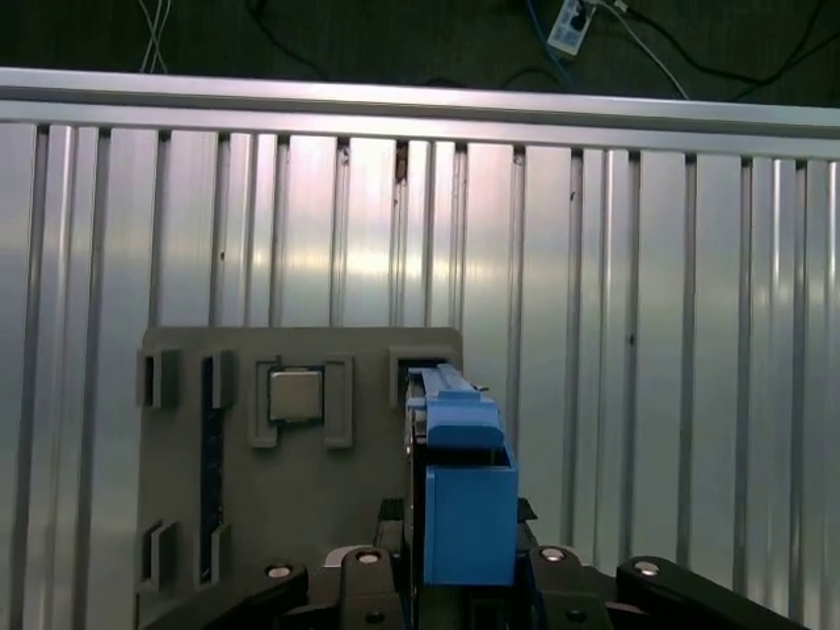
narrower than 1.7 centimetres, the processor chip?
no

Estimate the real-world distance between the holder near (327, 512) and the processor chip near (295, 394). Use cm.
roughly 8 centimetres

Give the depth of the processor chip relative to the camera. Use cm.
roughly 33 centimetres

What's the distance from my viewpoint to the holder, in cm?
roughly 33 centimetres

